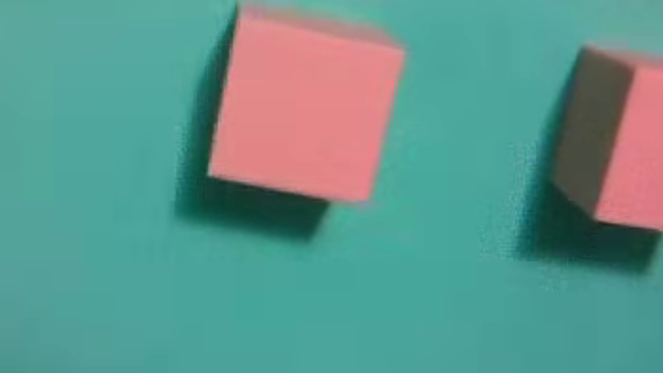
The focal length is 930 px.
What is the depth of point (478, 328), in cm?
22.1
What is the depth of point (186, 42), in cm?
19.9
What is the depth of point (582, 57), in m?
0.200
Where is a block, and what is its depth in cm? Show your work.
Pixel: (309, 88)
Edges: (224, 89), (386, 121)
Apparent size = sqrt((386 - 224)**2 + (121 - 89)**2) = 165 px
Real size ~ 3.1 cm
Distance = focal length * real size / apparent size = 930 * 3.1 / 165 = 17.5 cm
